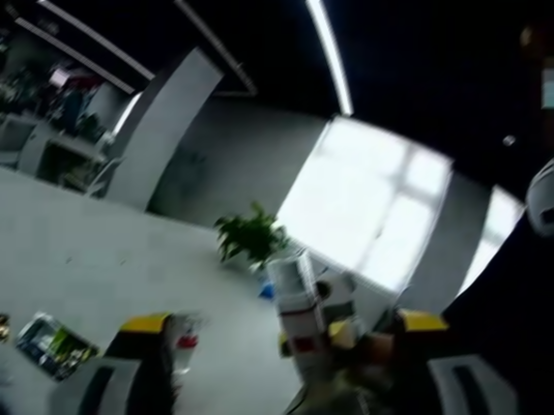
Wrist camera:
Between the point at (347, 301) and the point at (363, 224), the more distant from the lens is the point at (363, 224).
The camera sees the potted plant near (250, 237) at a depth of 107 centimetres.
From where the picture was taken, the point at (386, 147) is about 242 centimetres away.
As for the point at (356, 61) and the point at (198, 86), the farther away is the point at (198, 86).
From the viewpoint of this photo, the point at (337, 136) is 271 centimetres away.
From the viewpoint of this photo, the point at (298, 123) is 292 centimetres away.
